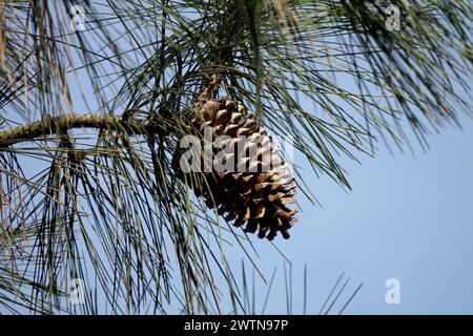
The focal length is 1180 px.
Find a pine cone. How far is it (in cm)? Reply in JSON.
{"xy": [242, 171], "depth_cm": 102.3}
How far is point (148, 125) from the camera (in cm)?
106.1
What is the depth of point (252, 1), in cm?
83.7
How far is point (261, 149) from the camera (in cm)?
104.4
